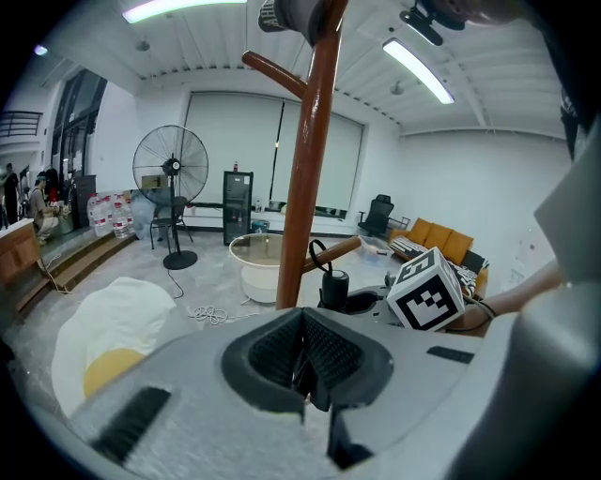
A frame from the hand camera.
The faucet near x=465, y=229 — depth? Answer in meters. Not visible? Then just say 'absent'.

absent

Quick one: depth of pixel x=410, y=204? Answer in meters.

Roughly 2.59 m from the viewpoint.

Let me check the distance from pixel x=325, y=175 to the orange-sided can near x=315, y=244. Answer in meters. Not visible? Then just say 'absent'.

absent

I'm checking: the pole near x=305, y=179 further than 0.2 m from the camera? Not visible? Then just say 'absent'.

no

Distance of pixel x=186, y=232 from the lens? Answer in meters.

Around 2.16 m.

